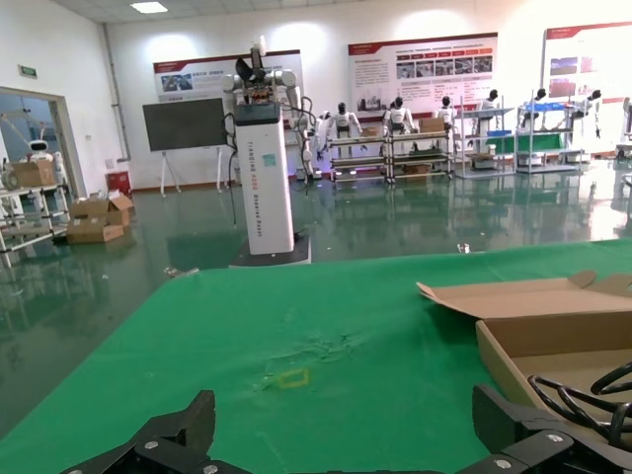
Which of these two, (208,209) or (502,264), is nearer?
(502,264)

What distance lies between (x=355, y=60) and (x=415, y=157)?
2.00m

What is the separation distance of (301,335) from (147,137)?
7048 mm

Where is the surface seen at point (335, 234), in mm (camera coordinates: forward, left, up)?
(3757, -212, 5)

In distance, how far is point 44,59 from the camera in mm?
5492

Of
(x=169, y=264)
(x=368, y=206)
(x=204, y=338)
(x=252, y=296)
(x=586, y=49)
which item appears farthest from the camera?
(x=586, y=49)

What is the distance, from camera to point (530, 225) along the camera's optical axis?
11.808 ft

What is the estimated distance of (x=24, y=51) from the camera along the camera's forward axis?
5.18 m

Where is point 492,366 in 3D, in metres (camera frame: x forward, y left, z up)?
(0.452, -0.210, -0.155)

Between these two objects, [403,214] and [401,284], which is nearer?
[401,284]

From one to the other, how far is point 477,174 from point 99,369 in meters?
6.01

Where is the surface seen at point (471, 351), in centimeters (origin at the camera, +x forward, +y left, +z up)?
(52.5, -21.6, -15.8)

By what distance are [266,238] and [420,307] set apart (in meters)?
2.24

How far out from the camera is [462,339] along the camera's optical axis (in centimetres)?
55.5

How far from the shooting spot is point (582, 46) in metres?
6.09

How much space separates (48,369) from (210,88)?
5.52 meters

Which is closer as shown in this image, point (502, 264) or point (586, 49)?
point (502, 264)

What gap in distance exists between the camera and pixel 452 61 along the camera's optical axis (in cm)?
639.3

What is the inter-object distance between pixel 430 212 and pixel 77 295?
11.238ft

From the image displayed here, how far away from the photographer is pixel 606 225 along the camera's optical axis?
3458 millimetres

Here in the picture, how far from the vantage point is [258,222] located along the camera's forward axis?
2.79m

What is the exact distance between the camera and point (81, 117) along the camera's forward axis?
6.13 metres

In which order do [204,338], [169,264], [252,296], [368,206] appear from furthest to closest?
[368,206], [169,264], [252,296], [204,338]
